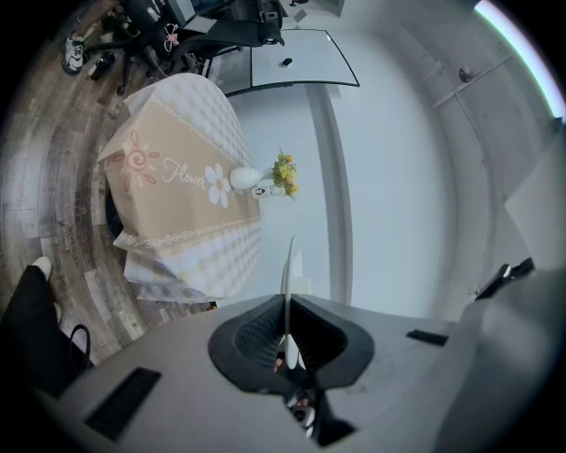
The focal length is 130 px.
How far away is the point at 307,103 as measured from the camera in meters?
1.008

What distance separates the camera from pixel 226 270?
43.4 centimetres

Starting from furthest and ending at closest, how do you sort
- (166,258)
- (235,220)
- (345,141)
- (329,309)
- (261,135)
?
(261,135)
(345,141)
(235,220)
(166,258)
(329,309)

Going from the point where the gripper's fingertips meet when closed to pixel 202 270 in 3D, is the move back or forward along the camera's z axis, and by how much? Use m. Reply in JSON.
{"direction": "forward", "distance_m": 0.197}

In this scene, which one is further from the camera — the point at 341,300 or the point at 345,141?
the point at 341,300

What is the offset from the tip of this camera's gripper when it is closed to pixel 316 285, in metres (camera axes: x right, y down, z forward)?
(0.275, 0.452, 0.959)

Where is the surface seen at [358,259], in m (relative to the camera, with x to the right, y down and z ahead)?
(0.557, 0.246, 0.894)

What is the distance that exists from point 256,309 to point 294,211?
1019 mm

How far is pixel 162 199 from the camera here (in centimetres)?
20.7

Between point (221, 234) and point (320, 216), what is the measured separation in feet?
2.704

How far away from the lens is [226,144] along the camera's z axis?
516mm

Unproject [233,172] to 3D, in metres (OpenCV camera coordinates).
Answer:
(-0.203, -0.221, 0.512)

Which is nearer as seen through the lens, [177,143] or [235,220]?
[177,143]

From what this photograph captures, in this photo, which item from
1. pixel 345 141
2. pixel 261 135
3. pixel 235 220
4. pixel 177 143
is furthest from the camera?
pixel 261 135

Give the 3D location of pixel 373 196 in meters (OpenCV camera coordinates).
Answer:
(0.680, -0.222, 0.879)

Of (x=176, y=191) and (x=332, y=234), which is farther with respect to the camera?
(x=332, y=234)

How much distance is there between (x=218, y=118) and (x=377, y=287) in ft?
4.812

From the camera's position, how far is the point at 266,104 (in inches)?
40.21

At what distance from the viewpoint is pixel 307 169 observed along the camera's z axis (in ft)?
3.481

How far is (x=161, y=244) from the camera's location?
0.649 feet

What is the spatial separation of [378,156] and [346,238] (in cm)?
72.4

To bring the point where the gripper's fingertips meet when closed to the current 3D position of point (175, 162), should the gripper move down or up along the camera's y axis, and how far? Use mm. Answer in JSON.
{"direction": "up", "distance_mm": 200}

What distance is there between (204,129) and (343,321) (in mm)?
552

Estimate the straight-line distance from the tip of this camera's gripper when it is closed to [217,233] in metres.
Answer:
0.371

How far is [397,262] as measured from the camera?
0.880m

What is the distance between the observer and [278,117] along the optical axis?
3.380ft
